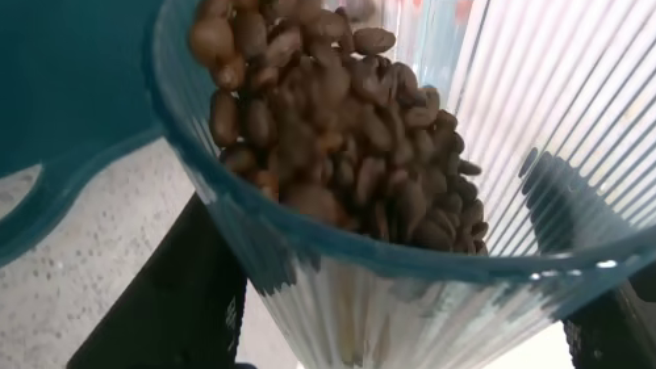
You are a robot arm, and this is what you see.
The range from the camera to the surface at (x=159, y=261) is 8.5 cm.
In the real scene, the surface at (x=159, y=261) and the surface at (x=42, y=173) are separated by 5.2 cm, point to point.
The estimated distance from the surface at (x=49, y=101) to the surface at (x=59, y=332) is 16.4 cm.
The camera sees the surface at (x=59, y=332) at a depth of 23.9 cm.
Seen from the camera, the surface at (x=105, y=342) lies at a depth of 7.1 cm.
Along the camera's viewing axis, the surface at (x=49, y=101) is 12.9 cm out.
